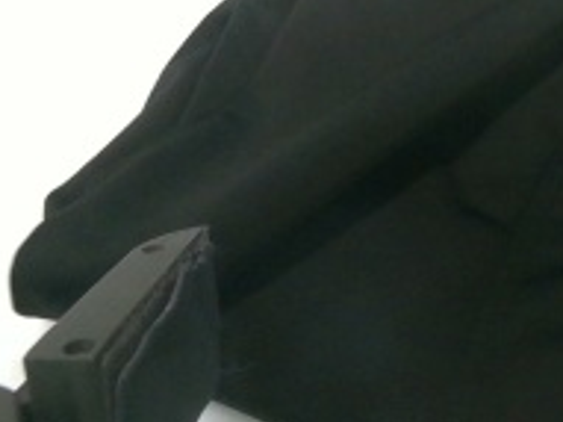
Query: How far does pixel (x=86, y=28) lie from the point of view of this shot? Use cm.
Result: 19.9 centimetres, roughly.
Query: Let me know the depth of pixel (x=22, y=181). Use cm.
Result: Around 16.9 centimetres.
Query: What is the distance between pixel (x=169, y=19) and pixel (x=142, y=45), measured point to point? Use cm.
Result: About 1.3 centimetres apart.
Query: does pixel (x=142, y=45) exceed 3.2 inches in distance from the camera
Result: Yes
